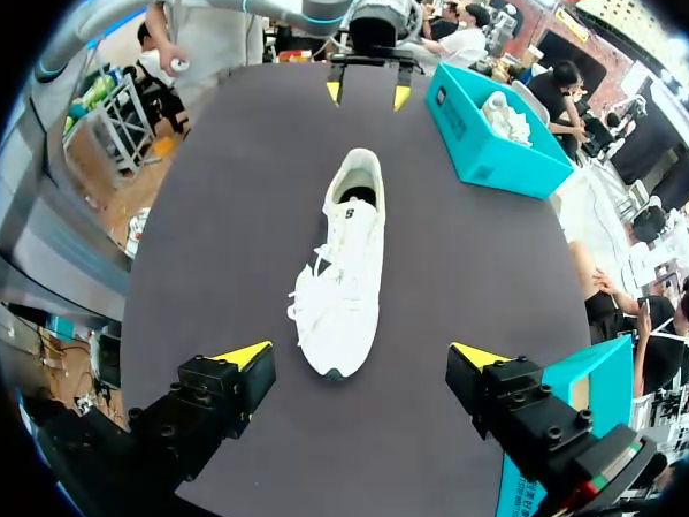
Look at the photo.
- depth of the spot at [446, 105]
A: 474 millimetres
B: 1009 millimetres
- A: 474 millimetres
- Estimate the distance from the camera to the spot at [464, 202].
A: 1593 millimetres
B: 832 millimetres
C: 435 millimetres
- C: 435 millimetres
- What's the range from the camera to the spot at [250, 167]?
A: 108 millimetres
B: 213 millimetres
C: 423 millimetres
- C: 423 millimetres
